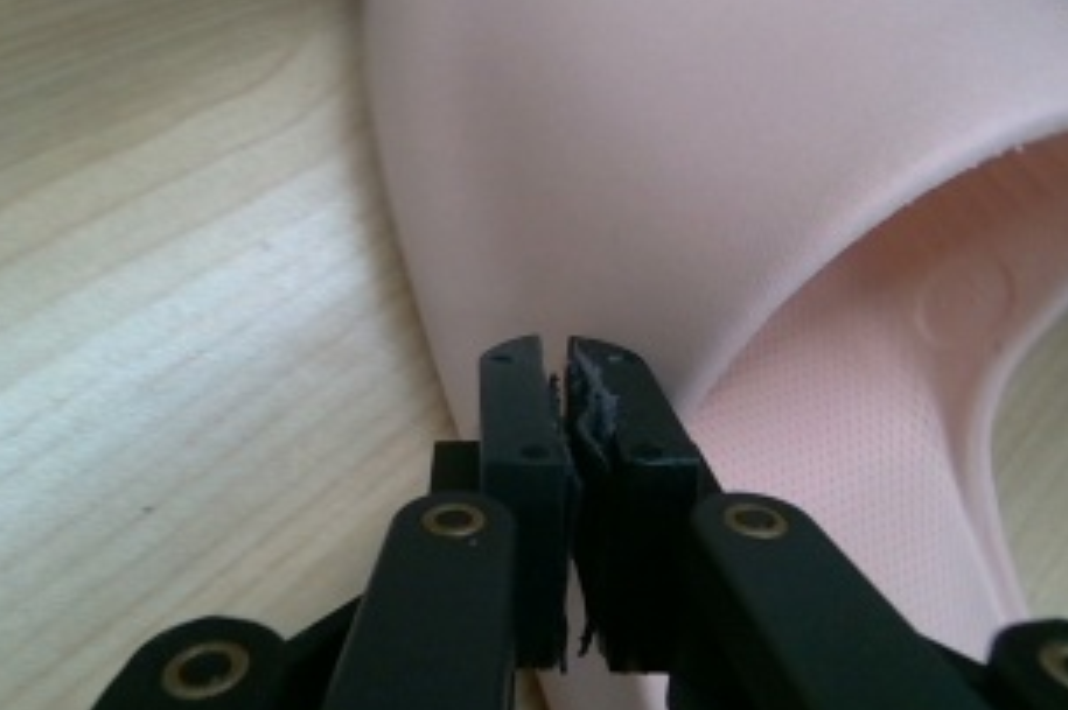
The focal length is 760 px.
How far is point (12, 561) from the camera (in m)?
0.111
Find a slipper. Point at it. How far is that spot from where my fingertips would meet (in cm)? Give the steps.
Where the fingertips would meet: pixel (547, 405), depth: about 11.2 cm
Slipper: pixel (775, 257), depth: about 8.5 cm
Ahead = object depth - fingertip depth = 8.5 - 11.2 = -2.7 cm
Right of the fingertips: about 2.3 cm
Down from the fingertips: about -1.7 cm
Total distance = sqrt(ahead^2 + right^2 + down^2) = sqrt((-2.7)^2 + 2.3^2 + (-1.7)^2) = 3.9 cm
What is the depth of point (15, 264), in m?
0.121
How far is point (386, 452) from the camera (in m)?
0.134
